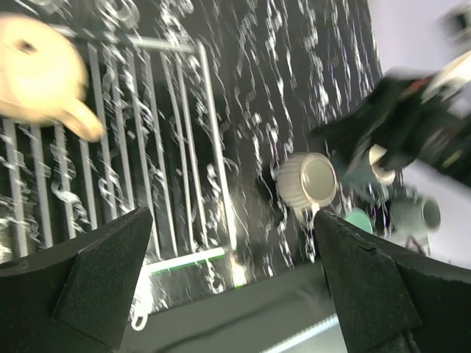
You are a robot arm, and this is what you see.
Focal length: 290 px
[request] In a straight line, how far is the pale-inside cup near [318, 174] from the fingertips, in mm?
[reply] ~416 mm
